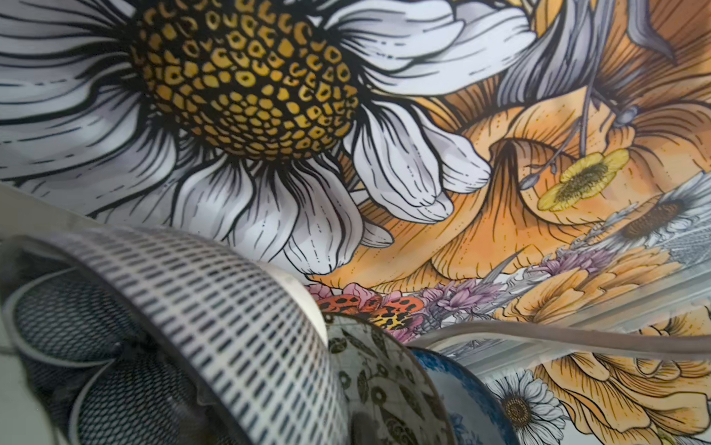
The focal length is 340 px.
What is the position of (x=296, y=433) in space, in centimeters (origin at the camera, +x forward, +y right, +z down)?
(6.2, -1.1, 3.7)

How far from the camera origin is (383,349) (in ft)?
0.50

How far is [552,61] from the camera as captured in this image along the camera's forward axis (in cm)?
19.2

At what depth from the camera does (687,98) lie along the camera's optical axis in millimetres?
240

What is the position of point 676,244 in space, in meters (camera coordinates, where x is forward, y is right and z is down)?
(0.418, 0.369, 0.024)

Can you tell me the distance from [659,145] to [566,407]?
41.2 cm

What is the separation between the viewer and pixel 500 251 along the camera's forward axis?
1.110 feet

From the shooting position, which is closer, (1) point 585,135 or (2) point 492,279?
(1) point 585,135

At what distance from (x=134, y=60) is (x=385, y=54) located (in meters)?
0.11

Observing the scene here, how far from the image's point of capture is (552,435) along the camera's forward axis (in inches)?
20.33

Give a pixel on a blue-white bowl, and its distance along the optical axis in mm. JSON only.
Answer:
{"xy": [476, 432], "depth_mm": 199}

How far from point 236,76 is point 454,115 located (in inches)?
4.76

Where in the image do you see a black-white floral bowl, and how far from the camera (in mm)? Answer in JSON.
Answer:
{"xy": [393, 400], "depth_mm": 166}

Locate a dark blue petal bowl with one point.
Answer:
[224, 337]

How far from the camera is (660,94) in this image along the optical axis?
0.23 m

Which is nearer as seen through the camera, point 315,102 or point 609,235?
point 315,102

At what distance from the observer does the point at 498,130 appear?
0.22m

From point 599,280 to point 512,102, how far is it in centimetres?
36.1

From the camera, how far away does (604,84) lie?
0.698 feet
